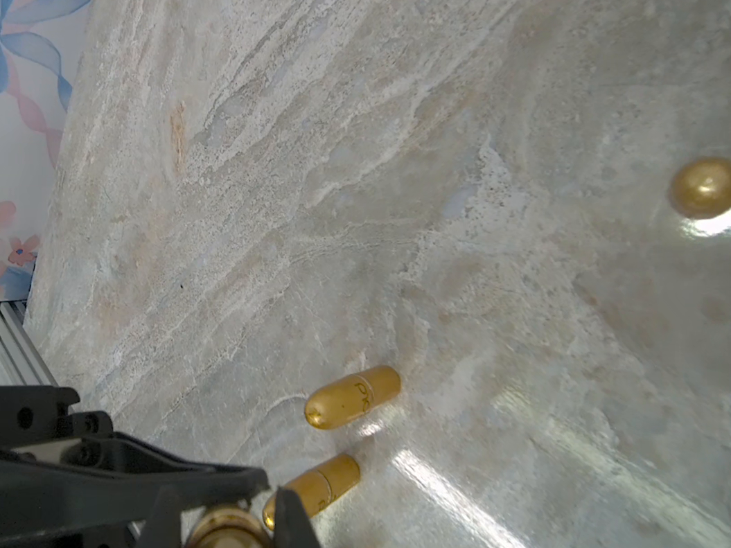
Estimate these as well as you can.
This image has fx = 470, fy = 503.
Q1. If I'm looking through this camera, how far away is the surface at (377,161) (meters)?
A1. 0.276 meters

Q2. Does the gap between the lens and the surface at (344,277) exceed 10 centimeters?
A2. yes

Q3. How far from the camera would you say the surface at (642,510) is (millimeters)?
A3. 230 millimeters

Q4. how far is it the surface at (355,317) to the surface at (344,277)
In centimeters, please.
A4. 2.3 centimeters

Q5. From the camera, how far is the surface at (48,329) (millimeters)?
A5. 474 millimeters

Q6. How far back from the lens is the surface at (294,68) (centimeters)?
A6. 30.0 centimeters

